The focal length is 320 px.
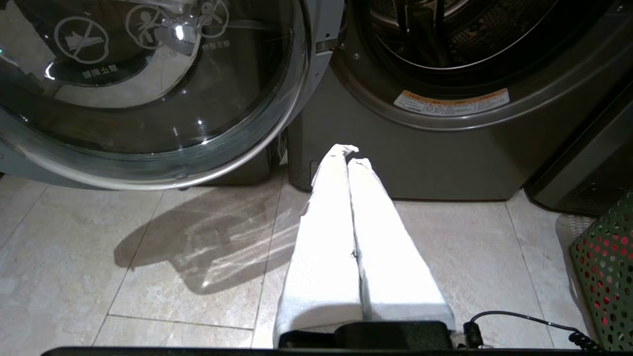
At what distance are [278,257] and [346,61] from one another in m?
0.487

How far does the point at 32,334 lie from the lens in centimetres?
67.8

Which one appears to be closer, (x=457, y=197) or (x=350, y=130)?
(x=350, y=130)

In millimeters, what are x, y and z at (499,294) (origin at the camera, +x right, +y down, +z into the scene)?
(445, 278, 769)

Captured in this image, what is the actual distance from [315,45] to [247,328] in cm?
59.0

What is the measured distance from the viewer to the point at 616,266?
0.676 meters

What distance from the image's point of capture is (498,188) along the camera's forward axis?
0.872 m

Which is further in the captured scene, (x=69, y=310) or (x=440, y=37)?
(x=440, y=37)

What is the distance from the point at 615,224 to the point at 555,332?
27.3 centimetres

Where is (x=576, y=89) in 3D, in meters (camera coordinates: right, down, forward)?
(0.510, -0.175, 0.623)

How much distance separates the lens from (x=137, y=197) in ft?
2.972

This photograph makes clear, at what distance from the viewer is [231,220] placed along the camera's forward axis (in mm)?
865

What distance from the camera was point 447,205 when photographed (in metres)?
0.925

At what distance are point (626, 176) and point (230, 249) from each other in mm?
991

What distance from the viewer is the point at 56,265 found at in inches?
30.29

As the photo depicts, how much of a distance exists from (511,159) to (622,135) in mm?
217

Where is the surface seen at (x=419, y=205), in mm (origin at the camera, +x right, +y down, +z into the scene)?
(296, 75, 921)

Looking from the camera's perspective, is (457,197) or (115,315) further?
(457,197)

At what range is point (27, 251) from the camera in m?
0.789

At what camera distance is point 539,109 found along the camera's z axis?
659mm

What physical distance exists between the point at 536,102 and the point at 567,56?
3.70 inches
